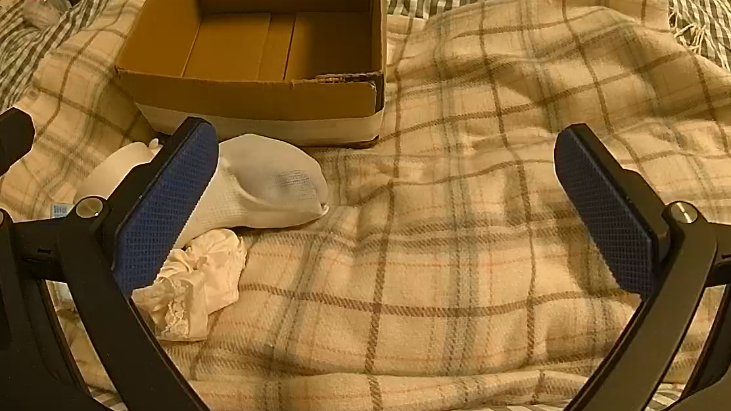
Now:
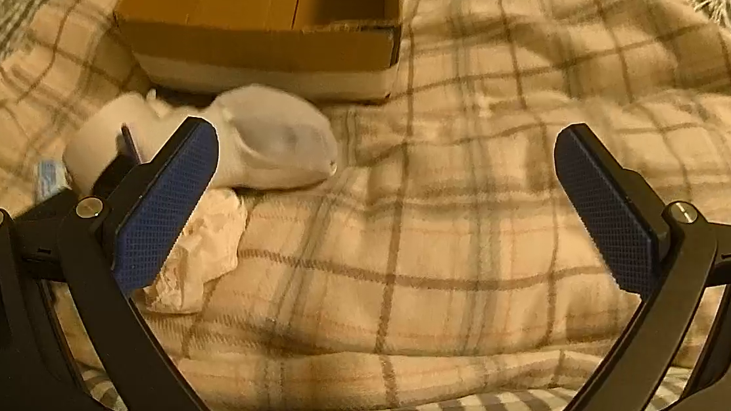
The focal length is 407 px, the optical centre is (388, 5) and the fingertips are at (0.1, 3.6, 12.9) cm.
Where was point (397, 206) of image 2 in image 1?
[383, 242]
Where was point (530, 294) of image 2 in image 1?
[510, 320]
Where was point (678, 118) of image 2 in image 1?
[655, 147]
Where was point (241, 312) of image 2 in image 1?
[242, 339]
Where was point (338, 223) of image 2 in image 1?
[329, 259]
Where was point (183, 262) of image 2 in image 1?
[189, 295]
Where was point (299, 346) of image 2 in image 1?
[295, 368]
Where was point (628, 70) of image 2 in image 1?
[606, 103]
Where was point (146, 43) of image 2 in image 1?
[147, 94]
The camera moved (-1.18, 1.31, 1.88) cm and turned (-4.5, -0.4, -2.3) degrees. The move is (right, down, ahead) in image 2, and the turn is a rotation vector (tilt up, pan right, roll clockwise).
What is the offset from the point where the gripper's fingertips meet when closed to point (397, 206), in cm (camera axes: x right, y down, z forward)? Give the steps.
Match in image 1: (383, 242)
Lens distortion: too large to triangulate
Depth by eye ≈ 20.2 cm
Right of the camera ≈ 0.5 cm
Down from the camera ≈ 10.9 cm
From the fingertips = (right, down, depth) - fingertips = (0.5, 10.9, 20.2) - (0.1, 3.6, 12.9) = (0.4, 7.3, 7.3) cm
Would the fingertips close on that exact spot? no
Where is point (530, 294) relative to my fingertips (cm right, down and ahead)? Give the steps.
Match in image 1: (510, 320)
Lens distortion: too large to triangulate
Depth by eye ≈ 15.7 cm
Right of the camera ≈ 7.2 cm
Down from the camera ≈ 14.6 cm
From the fingertips = (right, down, depth) - fingertips = (7.2, 14.6, 15.7) - (0.1, 3.6, 12.9) = (7.1, 11.0, 2.8) cm
Would the fingertips close on that exact spot? no
